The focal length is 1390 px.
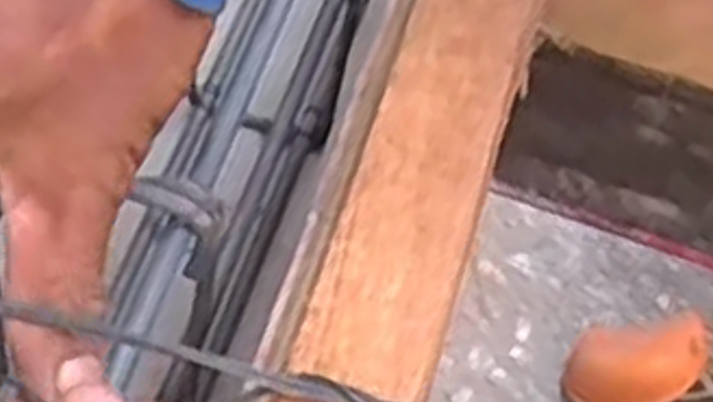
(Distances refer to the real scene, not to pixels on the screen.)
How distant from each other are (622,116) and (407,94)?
6.168 feet

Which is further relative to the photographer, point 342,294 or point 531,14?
point 531,14

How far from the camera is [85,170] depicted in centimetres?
30.7

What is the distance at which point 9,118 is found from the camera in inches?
11.82

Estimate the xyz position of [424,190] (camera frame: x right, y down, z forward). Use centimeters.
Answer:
(1.7, -0.3, 34.5)

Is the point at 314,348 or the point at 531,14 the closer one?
the point at 314,348

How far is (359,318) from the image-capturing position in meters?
0.322

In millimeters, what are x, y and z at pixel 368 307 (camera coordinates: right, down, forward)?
(3, 25, 324)

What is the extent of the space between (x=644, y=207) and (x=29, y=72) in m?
2.093

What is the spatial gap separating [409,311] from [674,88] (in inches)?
72.22

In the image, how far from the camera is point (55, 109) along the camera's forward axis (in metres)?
0.299

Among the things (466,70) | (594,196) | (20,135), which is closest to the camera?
(20,135)

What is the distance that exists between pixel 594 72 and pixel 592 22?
0.119 metres

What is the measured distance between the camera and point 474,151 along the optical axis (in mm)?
353

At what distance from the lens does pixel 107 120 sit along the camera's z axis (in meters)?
0.304

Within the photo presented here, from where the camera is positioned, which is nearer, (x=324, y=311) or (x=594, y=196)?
(x=324, y=311)

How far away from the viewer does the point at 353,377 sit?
31.3 cm

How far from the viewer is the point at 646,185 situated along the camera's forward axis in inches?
90.13

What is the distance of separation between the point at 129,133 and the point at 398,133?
7.7 cm

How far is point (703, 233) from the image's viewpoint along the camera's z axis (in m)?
2.336

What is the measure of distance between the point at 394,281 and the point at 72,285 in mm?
75

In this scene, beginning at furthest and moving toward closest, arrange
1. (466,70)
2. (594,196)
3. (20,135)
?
1. (594,196)
2. (466,70)
3. (20,135)

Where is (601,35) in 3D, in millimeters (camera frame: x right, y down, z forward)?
(345, -234, 2024)
